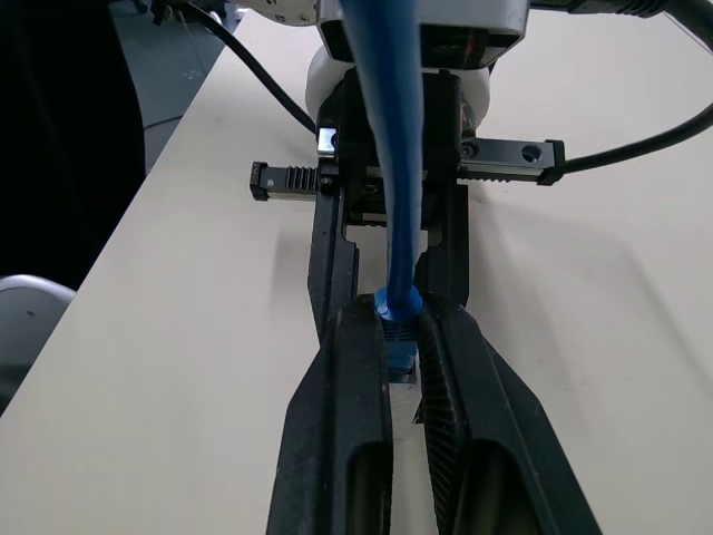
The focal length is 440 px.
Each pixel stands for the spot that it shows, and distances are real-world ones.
Point (x=555, y=154) and point (x=214, y=371) are 13 cm apart.
Of point (x=214, y=371) and point (x=363, y=399), the one farther from the camera is point (x=214, y=371).
As far as I can tell, point (x=458, y=216) is 14 cm from the camera.
Checking point (x=455, y=489) against point (x=87, y=514), the farther from the camera turns out to be point (x=87, y=514).
